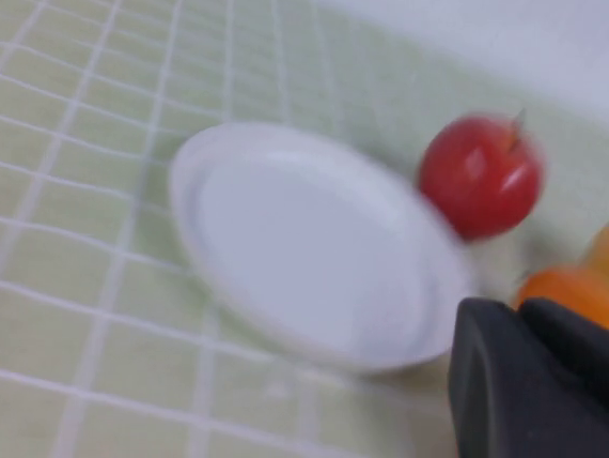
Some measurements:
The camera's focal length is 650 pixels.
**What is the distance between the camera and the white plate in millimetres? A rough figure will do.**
377

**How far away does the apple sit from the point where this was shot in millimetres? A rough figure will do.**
419

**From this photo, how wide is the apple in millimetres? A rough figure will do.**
78

